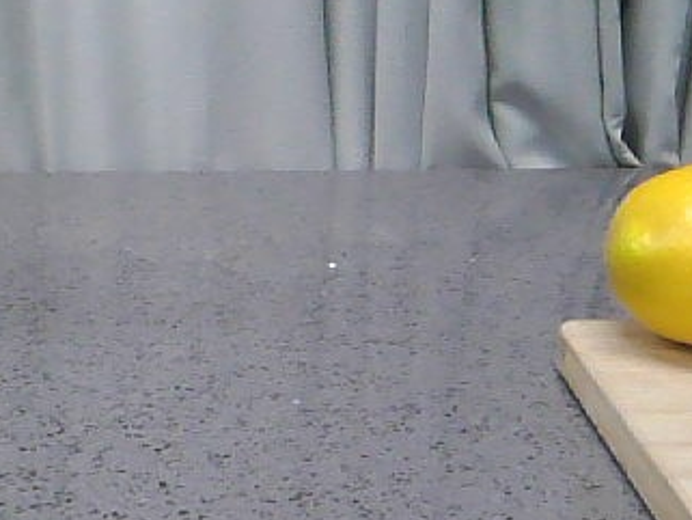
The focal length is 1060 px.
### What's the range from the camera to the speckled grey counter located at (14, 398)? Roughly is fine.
Approximately 38 cm.

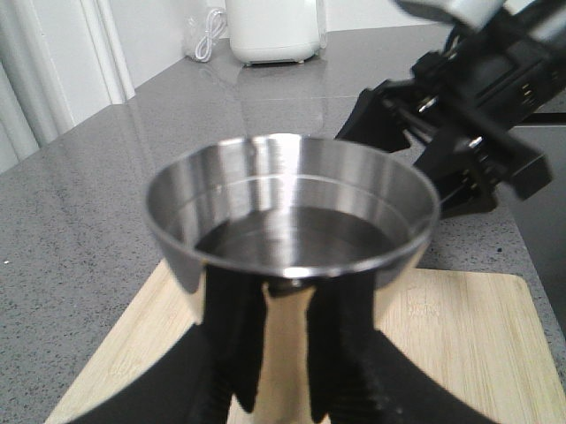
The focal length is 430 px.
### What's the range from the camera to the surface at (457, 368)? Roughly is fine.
Approximately 25 cm.

